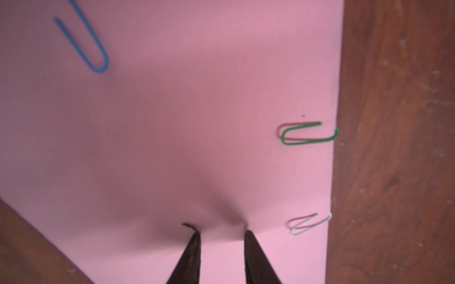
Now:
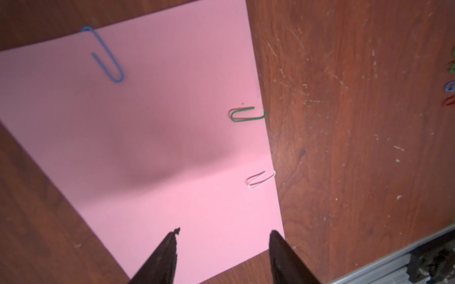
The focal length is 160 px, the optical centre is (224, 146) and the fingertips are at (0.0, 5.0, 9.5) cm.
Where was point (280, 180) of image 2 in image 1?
[349, 217]
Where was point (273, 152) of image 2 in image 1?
[349, 179]
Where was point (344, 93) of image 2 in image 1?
out of view
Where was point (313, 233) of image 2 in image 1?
[373, 281]
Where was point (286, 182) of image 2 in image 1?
[356, 219]
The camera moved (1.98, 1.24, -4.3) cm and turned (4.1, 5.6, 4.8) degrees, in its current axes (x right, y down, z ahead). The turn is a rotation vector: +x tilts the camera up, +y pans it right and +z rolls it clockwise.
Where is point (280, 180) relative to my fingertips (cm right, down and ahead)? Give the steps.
Same point in image 1: (349, 217)
Lens distortion: small
Without the rotation = (349, 217) rotated by (-4.1, -5.6, -4.8) degrees = (334, 216)
Parallax in x = 334 - 280 = 54 px
Pixels from centre = 334 - 224 = 110 px
Depth = (focal length * move right - pixels from centre * move ahead) / parallax = (160 * 1.98 - 110 * (-4.3)) / 54 = (316.8 - (-473)) / 54 = 789.8 / 54 = 14.6 cm
Right of the camera = (x - centre x) * depth / focal length = (280 - 224) * 14.6 / 160 = 5.1 cm
Down from the camera = (y - centre y) * depth / focal length = (180 - 146) * 14.6 / 160 = 3.1 cm
Offset = (right, down, depth) - fingertips = (5.1, 3.1, 14.6) - (0.0, 5.0, 9.5) = (5.1, -1.9, 5.1) cm
Would the fingertips close on that exact spot? no
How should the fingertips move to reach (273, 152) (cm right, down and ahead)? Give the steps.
Same point in image 1: (349, 179)
Lens distortion: small
Without the rotation = (349, 179) rotated by (-4.1, -5.6, -4.8) degrees = (330, 179)
Parallax in x = 330 - 273 = 57 px
Pixels from centre = 330 - 224 = 106 px
Depth = (focal length * move right - pixels from centre * move ahead) / parallax = (160 * 1.98 - 106 * (-4.3)) / 57 = (316.8 - (-455.8)) / 57 = 772.6 / 57 = 13.6 cm
Right of the camera = (x - centre x) * depth / focal length = (273 - 224) * 13.6 / 160 = 4.2 cm
Down from the camera = (y - centre y) * depth / focal length = (152 - 146) * 13.6 / 160 = 0.5 cm
Offset = (right, down, depth) - fingertips = (4.2, 0.5, 13.6) - (0.0, 5.0, 9.5) = (4.2, -4.5, 4.1) cm
Would the fingertips close on that exact spot? no
